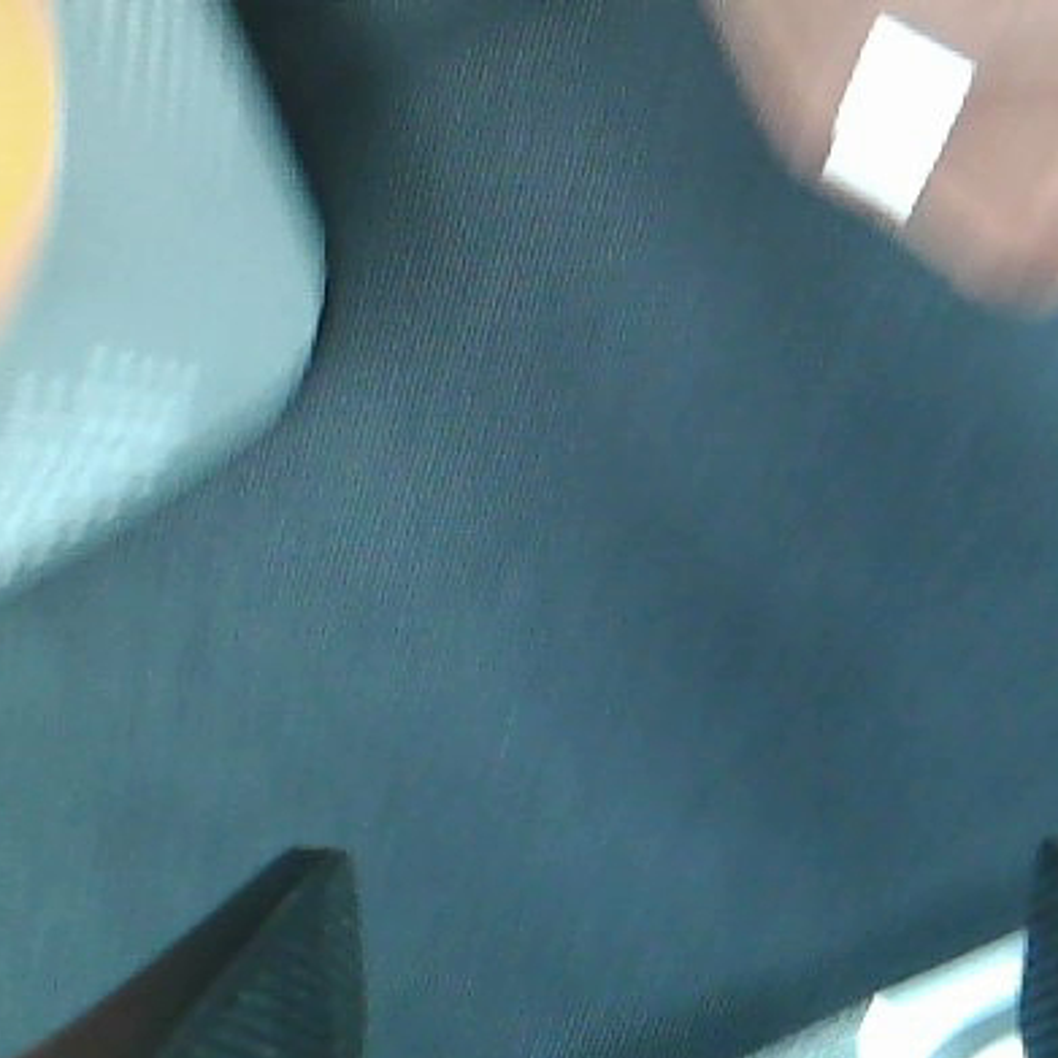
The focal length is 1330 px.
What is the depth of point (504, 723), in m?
0.353
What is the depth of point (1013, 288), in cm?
34.4
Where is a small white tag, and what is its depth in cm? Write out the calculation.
Position in the image: (905, 93)
Edges: (845, 94), (944, 144)
Size in pixels = √((944 − 845)² + (144 − 94)²) = 111 px
Physical size ≈ 2.8 cm
Distance = focal length × physical size ÷ size in pixels = 1330 × 2.8 ÷ 111 = 33.5 cm
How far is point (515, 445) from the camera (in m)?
0.350
